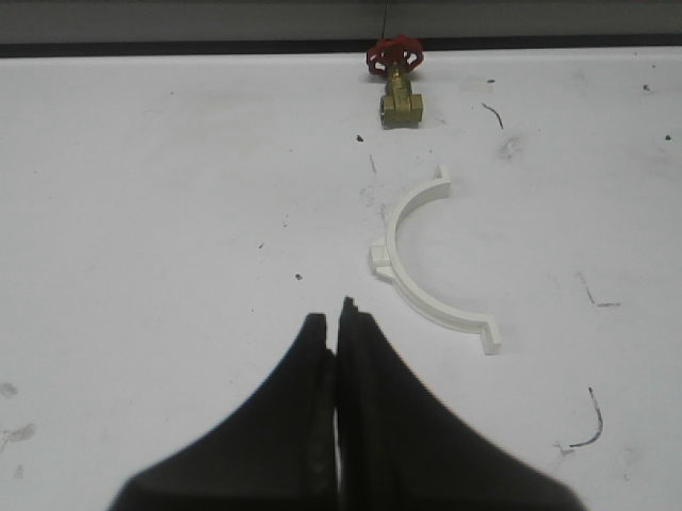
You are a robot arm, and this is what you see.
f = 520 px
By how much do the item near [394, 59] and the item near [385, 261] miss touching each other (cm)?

6.0

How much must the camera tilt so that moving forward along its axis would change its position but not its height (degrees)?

60

